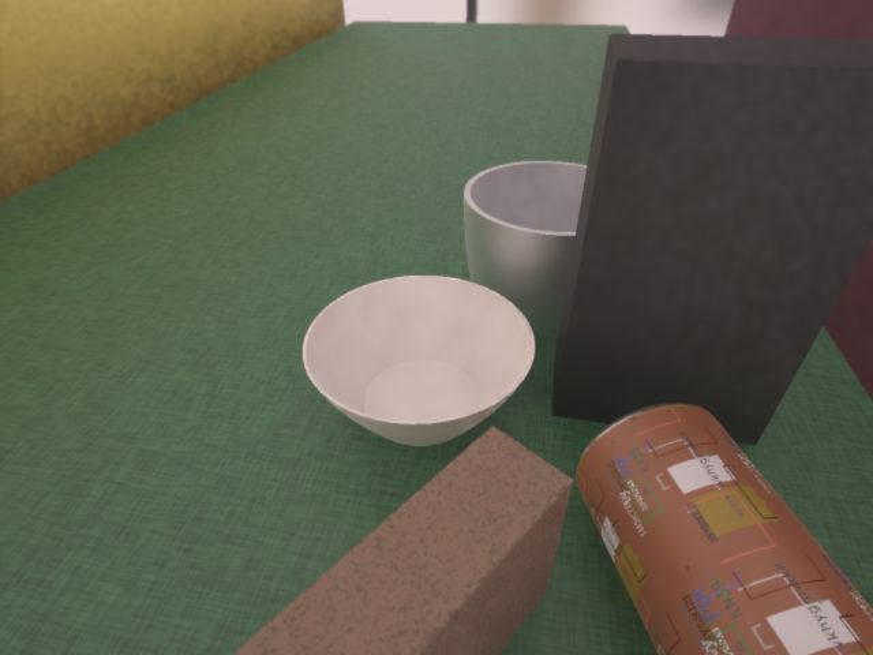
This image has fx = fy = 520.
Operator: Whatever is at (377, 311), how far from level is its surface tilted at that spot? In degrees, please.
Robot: 62 deg.
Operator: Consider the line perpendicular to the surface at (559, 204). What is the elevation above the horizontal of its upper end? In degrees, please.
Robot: 5 deg.
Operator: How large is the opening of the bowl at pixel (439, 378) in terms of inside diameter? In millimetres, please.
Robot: 118 millimeters.
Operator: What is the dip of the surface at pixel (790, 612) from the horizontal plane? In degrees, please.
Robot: 14 deg.
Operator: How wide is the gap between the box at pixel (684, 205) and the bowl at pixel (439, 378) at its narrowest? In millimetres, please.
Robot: 14 millimeters.
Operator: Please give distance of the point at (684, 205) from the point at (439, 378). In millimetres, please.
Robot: 166 millimeters.
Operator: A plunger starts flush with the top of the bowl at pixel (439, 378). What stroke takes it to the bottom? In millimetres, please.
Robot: 46 millimeters.
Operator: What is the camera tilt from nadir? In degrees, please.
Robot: 52 deg.
